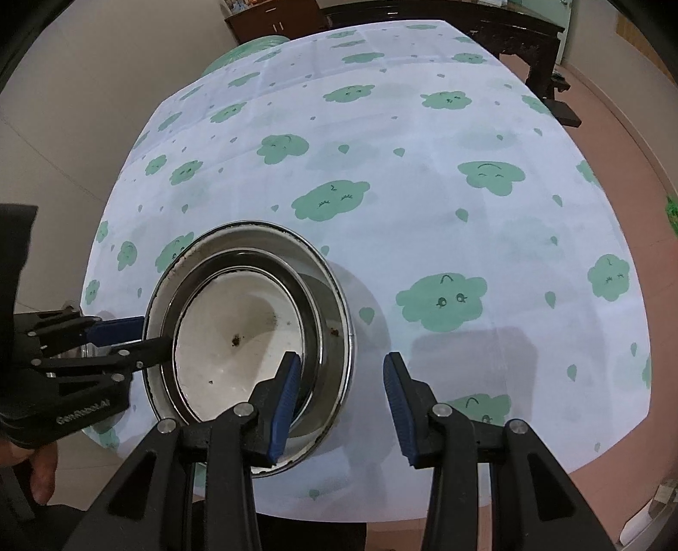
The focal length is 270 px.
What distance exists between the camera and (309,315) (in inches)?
5.53

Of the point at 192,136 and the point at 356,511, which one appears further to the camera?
the point at 192,136

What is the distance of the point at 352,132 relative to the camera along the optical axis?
10.15 inches

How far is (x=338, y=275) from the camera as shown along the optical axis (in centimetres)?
20.6

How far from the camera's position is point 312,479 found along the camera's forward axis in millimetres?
150

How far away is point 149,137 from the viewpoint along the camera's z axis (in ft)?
1.37

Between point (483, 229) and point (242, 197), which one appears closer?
point (483, 229)

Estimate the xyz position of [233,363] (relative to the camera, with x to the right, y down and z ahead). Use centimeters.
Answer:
(-8.0, 6.5, 18.0)

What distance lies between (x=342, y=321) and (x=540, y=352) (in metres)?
0.15

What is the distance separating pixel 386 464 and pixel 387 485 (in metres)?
0.02

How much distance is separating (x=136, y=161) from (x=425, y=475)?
0.66m

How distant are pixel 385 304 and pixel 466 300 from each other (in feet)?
0.20

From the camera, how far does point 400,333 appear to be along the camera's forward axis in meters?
0.18

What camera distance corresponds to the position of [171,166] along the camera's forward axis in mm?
331

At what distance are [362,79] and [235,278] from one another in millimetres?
321

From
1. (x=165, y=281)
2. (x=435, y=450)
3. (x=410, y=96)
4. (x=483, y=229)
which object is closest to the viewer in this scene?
(x=435, y=450)

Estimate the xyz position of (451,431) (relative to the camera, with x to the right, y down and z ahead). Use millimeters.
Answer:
(33, 45, 62)

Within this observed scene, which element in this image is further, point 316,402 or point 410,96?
point 410,96

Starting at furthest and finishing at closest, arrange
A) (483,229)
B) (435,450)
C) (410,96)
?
1. (410,96)
2. (483,229)
3. (435,450)

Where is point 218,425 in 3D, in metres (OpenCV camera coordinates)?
(-0.036, 0.044, 0.064)

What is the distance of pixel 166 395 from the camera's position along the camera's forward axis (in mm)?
144

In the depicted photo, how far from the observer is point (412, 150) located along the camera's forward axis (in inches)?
9.14

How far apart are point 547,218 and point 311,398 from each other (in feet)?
0.78
